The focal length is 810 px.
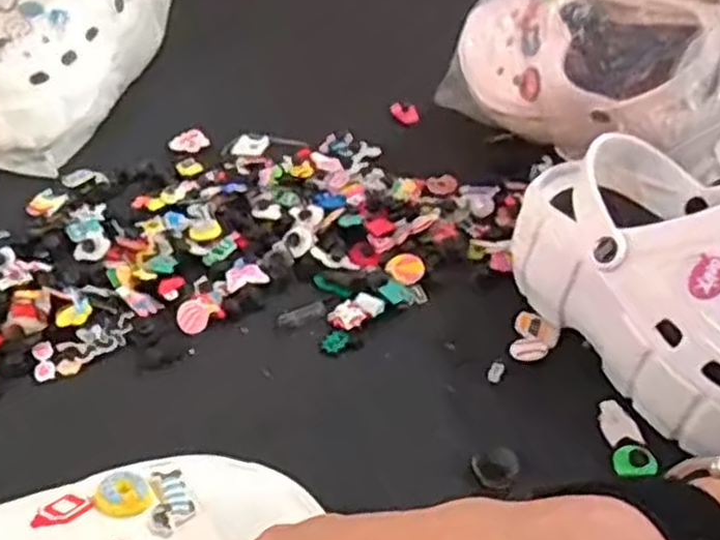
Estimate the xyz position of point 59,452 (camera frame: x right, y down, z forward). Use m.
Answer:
(-0.187, 0.114, 0.478)

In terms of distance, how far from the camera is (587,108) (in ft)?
2.08

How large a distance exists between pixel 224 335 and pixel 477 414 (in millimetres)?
182

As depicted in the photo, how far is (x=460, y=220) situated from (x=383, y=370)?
17.4 centimetres

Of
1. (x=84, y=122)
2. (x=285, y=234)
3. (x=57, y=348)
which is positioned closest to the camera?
(x=57, y=348)

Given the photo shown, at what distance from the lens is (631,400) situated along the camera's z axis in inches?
19.60

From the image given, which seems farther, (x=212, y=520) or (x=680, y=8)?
(x=680, y=8)

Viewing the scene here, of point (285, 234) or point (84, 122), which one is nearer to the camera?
point (285, 234)

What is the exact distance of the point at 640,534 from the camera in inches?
7.60

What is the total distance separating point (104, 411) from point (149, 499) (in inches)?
7.45

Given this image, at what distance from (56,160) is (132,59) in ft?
0.53

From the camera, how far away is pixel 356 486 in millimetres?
462

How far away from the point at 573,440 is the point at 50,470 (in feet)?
1.03

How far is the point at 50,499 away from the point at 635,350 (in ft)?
1.10

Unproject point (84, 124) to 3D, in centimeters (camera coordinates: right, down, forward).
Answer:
(-25.3, -12.7, 75.1)

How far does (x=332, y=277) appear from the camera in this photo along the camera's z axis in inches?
23.42

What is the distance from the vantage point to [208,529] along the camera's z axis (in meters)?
0.33

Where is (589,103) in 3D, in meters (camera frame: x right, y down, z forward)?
(0.166, -0.115, 0.629)

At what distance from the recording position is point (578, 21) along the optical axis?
0.62 metres

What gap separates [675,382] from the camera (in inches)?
18.04

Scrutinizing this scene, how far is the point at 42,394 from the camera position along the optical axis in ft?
1.70

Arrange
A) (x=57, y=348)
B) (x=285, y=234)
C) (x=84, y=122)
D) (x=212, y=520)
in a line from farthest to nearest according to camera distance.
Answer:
1. (x=84, y=122)
2. (x=285, y=234)
3. (x=57, y=348)
4. (x=212, y=520)
